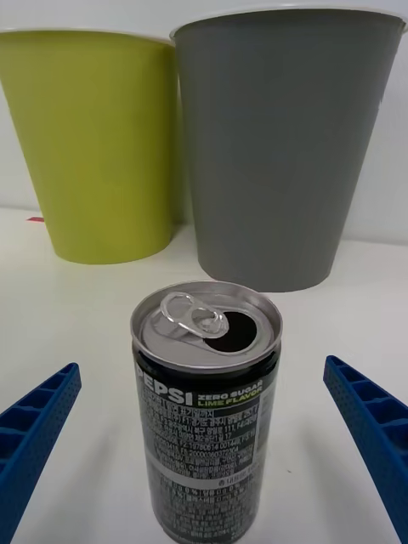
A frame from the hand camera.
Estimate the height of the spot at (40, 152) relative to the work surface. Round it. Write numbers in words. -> Thirteen centimetres
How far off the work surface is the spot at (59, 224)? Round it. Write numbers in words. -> Five centimetres
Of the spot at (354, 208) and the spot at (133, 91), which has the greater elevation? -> The spot at (133, 91)
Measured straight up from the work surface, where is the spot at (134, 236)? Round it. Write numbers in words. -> Three centimetres
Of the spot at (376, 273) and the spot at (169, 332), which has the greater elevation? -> The spot at (169, 332)
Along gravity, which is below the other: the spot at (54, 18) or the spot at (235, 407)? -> The spot at (235, 407)
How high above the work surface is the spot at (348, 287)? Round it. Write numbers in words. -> Zero centimetres
